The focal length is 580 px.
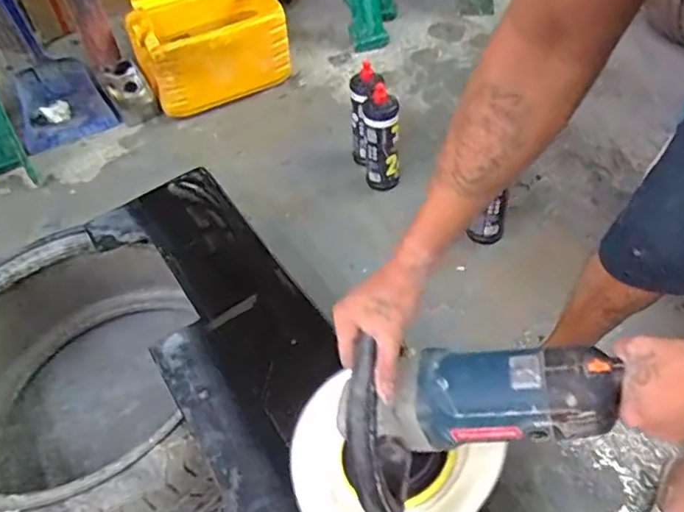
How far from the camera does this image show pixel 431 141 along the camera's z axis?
159.8cm

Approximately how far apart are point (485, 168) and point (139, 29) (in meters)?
1.514

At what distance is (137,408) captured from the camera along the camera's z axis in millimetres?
1117

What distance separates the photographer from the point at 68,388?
113.9cm

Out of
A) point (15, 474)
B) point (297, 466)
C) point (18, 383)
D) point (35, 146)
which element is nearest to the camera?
point (297, 466)

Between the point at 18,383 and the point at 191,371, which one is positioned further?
the point at 18,383

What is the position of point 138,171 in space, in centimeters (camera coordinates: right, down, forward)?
(-53.9, -22.4, 156.1)

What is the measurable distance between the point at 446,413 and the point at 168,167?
124.6 cm

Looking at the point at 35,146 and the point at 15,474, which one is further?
the point at 35,146

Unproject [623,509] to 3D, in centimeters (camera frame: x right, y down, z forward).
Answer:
(45.4, 41.0, 91.0)

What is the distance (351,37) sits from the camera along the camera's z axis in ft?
6.229

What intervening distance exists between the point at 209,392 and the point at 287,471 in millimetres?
168

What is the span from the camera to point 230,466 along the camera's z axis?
2.435ft

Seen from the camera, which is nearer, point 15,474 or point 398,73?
point 15,474

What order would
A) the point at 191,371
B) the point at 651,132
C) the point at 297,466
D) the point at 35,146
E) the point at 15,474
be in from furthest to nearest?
the point at 35,146 > the point at 651,132 > the point at 15,474 > the point at 191,371 > the point at 297,466

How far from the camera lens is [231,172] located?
1471 millimetres

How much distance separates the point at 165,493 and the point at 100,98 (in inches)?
58.42

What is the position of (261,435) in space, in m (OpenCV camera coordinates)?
(-0.109, 0.244, 0.779)

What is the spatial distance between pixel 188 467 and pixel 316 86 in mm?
1262

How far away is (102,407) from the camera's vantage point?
1.122 metres

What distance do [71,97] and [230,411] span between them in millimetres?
1452

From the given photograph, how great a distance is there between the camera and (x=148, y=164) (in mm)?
1577

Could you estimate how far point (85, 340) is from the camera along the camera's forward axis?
1.216 m
